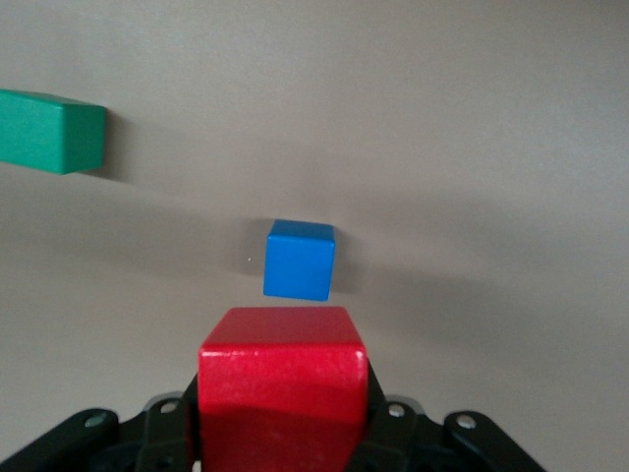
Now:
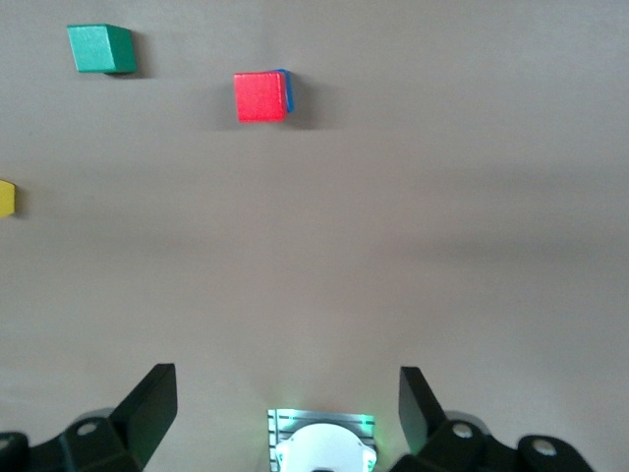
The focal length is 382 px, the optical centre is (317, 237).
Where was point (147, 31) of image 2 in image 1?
[133, 117]
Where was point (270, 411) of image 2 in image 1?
out of view
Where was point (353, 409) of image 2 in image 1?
out of view
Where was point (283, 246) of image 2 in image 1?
hidden
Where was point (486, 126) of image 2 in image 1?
[581, 357]
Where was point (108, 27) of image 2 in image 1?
[68, 107]
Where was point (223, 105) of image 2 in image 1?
[224, 247]
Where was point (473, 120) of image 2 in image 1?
[566, 346]
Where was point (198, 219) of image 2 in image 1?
[144, 384]
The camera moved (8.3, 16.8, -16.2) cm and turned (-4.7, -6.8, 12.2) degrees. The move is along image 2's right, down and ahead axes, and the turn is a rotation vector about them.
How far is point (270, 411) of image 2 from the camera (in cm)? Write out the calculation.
Match in image 1: out of view, so can't triangulate
Depth by eye ≈ 69.8 cm
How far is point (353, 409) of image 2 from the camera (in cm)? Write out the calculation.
Match in image 1: out of view, so can't triangulate
Depth by eye ≈ 68.1 cm
